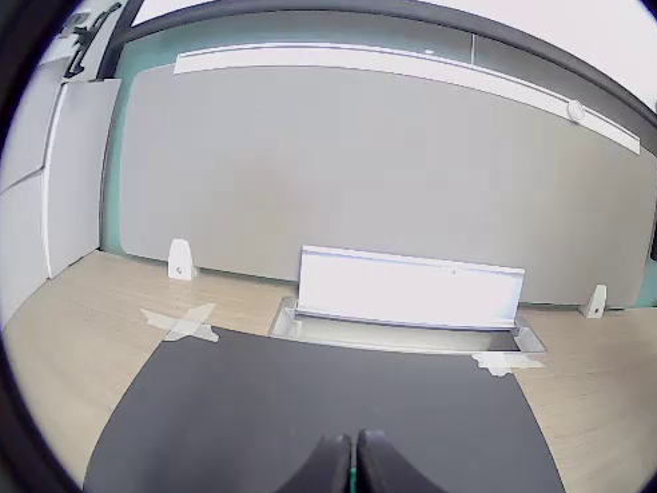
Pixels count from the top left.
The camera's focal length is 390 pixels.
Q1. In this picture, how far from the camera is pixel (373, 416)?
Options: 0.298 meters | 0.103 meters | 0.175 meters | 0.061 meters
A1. 0.298 meters

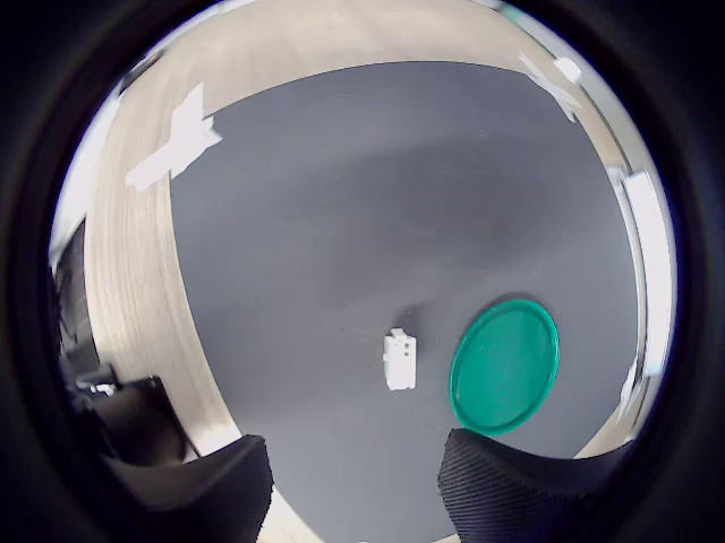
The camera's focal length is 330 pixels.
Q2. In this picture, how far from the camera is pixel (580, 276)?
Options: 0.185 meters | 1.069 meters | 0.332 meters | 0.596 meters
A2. 0.185 meters

